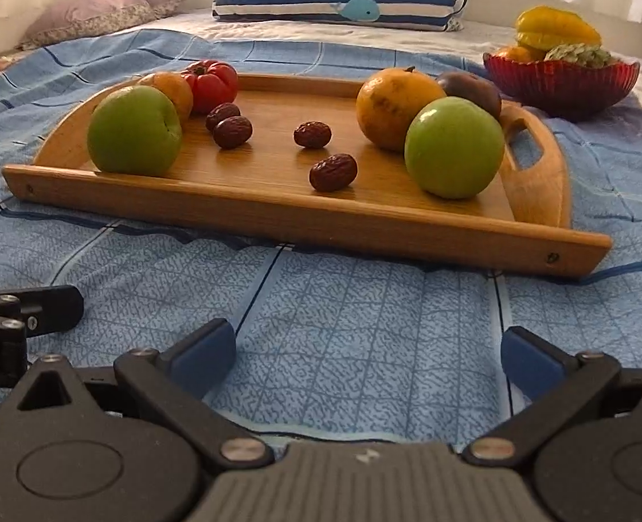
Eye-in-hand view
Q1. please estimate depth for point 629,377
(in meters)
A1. 0.071 meters

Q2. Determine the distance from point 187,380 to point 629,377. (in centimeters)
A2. 10.3 centimeters

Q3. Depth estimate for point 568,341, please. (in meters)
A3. 0.154 meters

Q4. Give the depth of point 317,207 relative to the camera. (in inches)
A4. 7.8 inches

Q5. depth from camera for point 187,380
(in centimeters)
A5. 10.2 centimeters

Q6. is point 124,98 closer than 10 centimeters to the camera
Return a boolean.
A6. false

